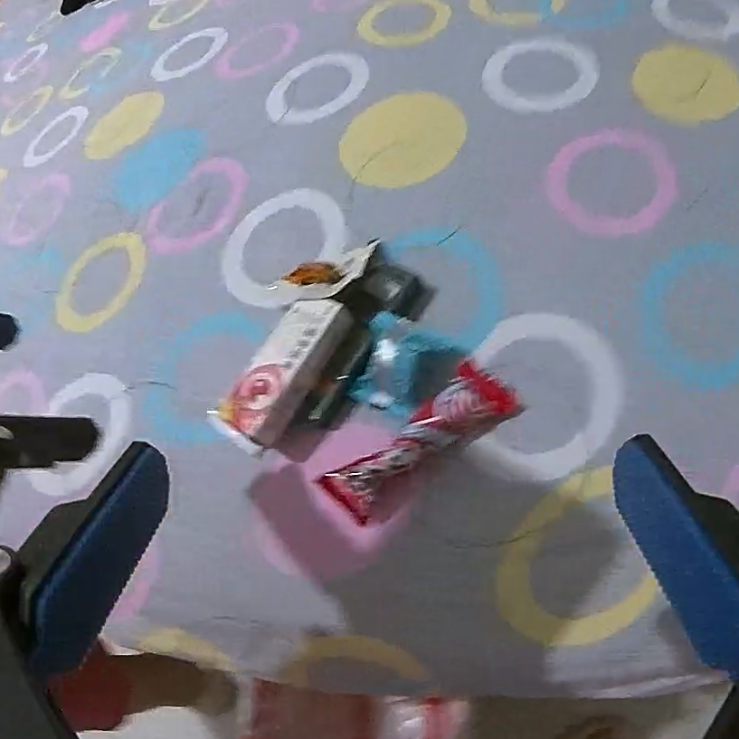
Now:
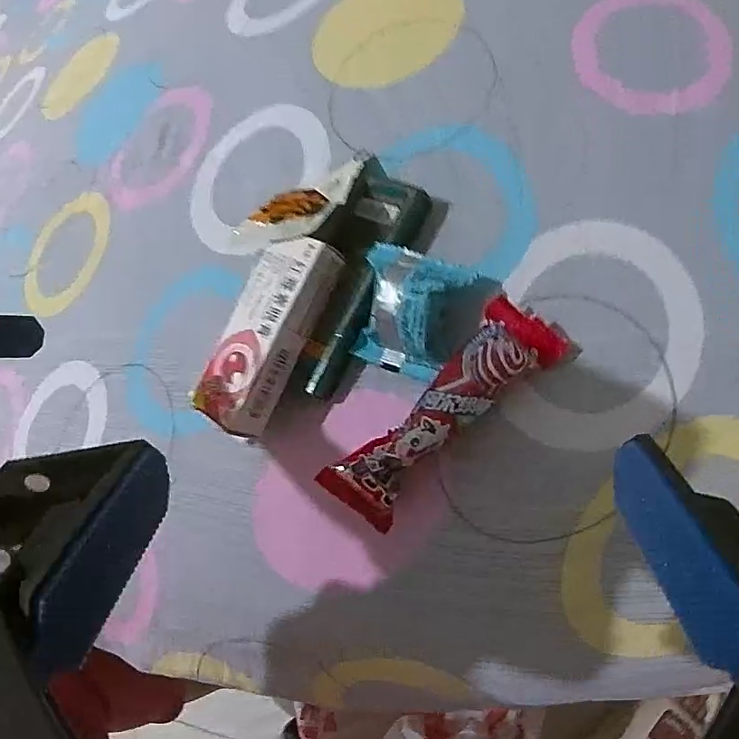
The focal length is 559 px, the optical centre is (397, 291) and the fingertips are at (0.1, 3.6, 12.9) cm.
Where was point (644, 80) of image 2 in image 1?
[600, 207]
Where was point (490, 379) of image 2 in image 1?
[457, 419]
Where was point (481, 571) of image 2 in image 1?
[439, 568]
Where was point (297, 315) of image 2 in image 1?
[314, 357]
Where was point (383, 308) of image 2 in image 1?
[379, 361]
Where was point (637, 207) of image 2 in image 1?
[581, 306]
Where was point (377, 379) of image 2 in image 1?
[366, 415]
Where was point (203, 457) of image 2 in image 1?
[215, 463]
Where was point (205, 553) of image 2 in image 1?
[206, 543]
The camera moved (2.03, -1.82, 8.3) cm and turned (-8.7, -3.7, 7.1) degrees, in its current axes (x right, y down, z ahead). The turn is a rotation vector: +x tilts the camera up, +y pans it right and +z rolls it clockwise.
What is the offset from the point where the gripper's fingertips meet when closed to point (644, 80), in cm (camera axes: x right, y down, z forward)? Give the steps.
Same point in image 1: (600, 207)
Lens distortion: too large to triangulate
Depth by eye ~ 28.0 cm
Right of the camera ~ 14.1 cm
Down from the camera ~ -12.0 cm
Offset = (right, down, depth) - fingertips = (14.1, -12.0, 28.0) - (0.1, 3.6, 12.9) = (14.0, -15.6, 15.1) cm
Between the fingers? no
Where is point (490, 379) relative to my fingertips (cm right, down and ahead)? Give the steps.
Same point in image 1: (457, 419)
Lens distortion: small
Without the rotation = (457, 419) rotated by (8.7, 3.7, -7.1) degrees = (502, 323)
Disparity in y = 323 - 379 = -56 px
Pixels from centre = 323 - 291 = 32 px
Depth = (focal length * move down - pixels from centre * move ahead) / disparity = (559 * (-1.82) - 32 * 8.3) / (-56) = (-1017.38 - 265.6) / (-56) = -1282.98 / (-56) = 22.9 cm
Right of the camera = (x - centre x) * depth / focal length = (490 - 397) * 22.9 / 559 = 3.8 cm
Down from the camera = (y - centre y) * depth / focal length = (379 - 291) * 22.9 / 559 = 3.6 cm
Offset = (right, down, depth) - fingertips = (3.8, 3.6, 22.9) - (0.1, 3.6, 12.9) = (3.7, 0.0, 10.0) cm
Between the fingers? no
